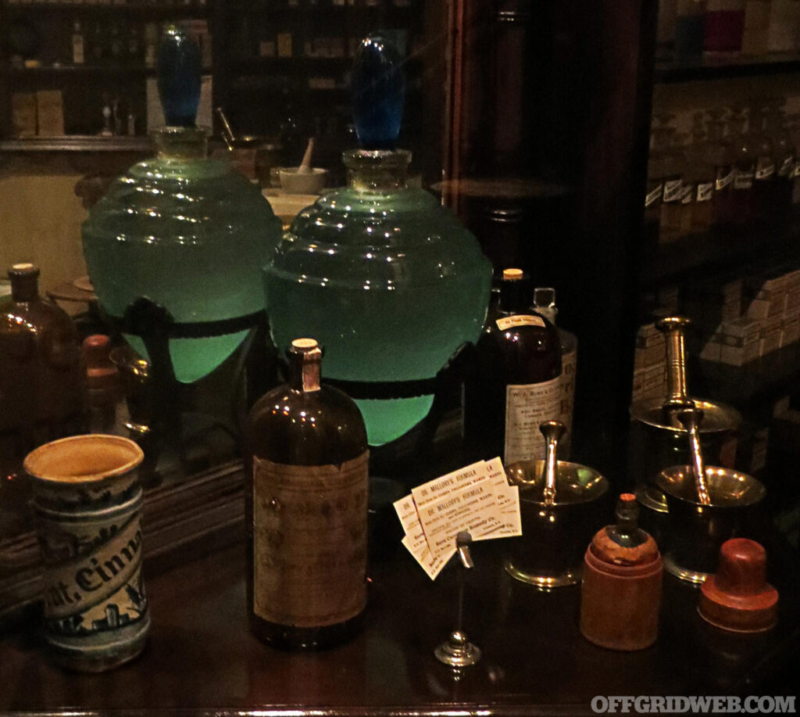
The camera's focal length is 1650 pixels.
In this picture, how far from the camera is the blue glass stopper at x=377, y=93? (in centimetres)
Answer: approx. 152.1 cm
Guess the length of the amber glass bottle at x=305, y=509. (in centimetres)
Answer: approx. 25.4 cm
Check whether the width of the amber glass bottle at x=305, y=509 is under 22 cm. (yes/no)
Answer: yes
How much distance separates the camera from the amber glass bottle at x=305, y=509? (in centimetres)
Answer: approx. 134.3 cm
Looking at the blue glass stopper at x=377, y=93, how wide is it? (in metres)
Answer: approx. 0.048 m
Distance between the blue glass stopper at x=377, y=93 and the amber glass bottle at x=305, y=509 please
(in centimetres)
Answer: approx. 41.1 cm
